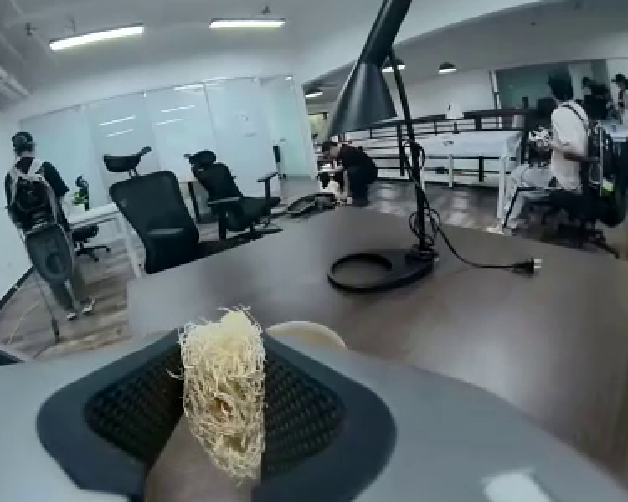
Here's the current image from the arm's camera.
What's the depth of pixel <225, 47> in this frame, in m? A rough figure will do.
About 3.45 meters.

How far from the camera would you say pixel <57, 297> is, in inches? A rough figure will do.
About 52 inches.

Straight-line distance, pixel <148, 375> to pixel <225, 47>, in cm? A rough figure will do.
About 515 centimeters.

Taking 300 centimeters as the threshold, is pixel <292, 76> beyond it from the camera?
Yes.

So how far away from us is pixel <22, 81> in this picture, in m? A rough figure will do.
About 1.53 meters.

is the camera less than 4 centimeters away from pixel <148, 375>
No.

